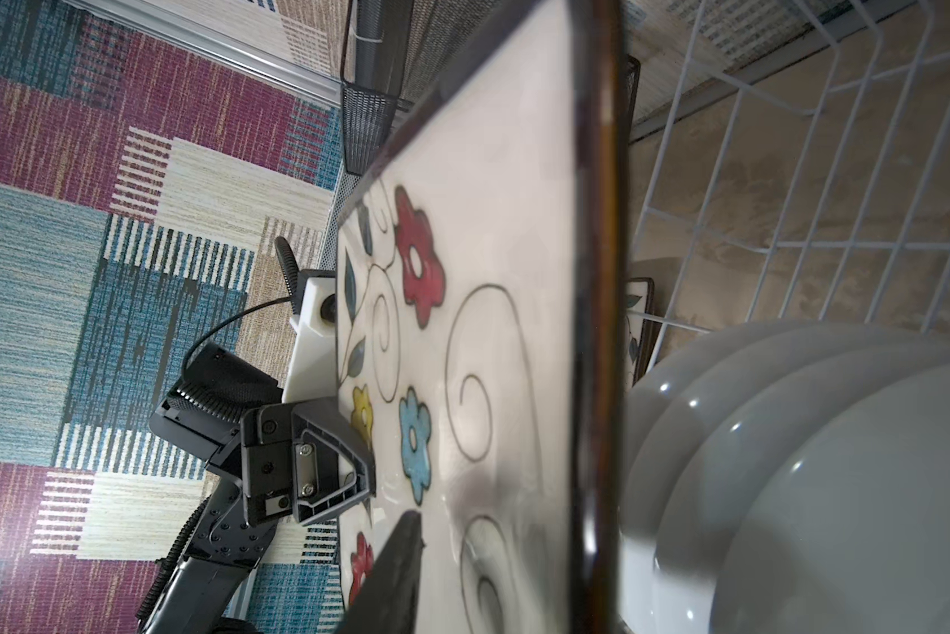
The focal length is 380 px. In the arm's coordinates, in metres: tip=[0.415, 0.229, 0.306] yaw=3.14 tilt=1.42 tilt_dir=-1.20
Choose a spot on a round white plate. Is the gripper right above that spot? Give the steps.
Round white plate: at (824, 580)
Where the gripper would land: (767, 563)
Offset right in the picture ≈ 0.012 m
Offset up in the picture ≈ -0.006 m
Picture right, in the arm's axes = (cos(yaw), sin(yaw)) = (cos(3.14), sin(3.14)) = (-1.000, 0.002)
Picture up, in the arm's axes = (-sin(yaw), cos(yaw)) = (-0.002, -1.000)
Move = offset right · picture right + offset up · picture up = 0.012 · (-1.000, 0.002) + (-0.006) · (-0.002, -1.000) = (-0.012, 0.006) m
Target = tip + move = (0.415, 0.229) + (-0.012, 0.006) = (0.403, 0.235) m
Length of the move = √((-0.012)² + 0.006²) = 0.013 m
Lined up (within 0.02 m)? 0.013 < 0.02, so yes
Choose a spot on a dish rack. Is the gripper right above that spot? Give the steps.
Dish rack: at (862, 248)
Where the gripper would land: (767, 563)
Offset right in the picture ≈ 0.045 m
Offset up in the picture ≈ 0.183 m
Picture right, in the arm's axes = (cos(yaw), sin(yaw)) = (cos(3.14), sin(3.14)) = (-1.000, 0.002)
Picture up, in the arm's axes = (-sin(yaw), cos(yaw)) = (-0.002, -1.000)
Move = offset right · picture right + offset up · picture up = 0.045 · (-1.000, 0.002) + 0.183 · (-0.002, -1.000) = (-0.045, -0.183) m
Target = tip + move = (0.415, 0.229) + (-0.045, -0.183) = (0.370, 0.046) m
Length of the move = √((-0.045)² + (-0.183)²) = 0.188 m
Lined up (within 0.02 m)? 0.188 ≥ 0.02, so no
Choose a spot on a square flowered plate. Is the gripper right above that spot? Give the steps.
Square flowered plate: at (485, 217)
Where the gripper would land: (767, 563)
Offset right in the picture ≈ 0.057 m, after correcting for the viewing angle (in raw pixels, the point is left of the landing spot)
Offset up in the picture ≈ 0.036 m
Picture right, in the arm's axes = (cos(yaw), sin(yaw)) = (cos(3.14), sin(3.14)) = (-1.000, 0.002)
Picture up, in the arm's axes = (-sin(yaw), cos(yaw)) = (-0.002, -1.000)
Move = offset right · picture right + offset up · picture up = 0.057 · (-1.000, 0.002) + 0.036 · (-0.002, -1.000) = (-0.057, -0.036) m
Target = tip + move = (0.415, 0.229) + (-0.057, -0.036) = (0.358, 0.193) m
Length of the move = √((-0.057)² + (-0.036)²) = 0.067 m
Lined up (within 0.02 m)? 0.067 ≥ 0.02, so no
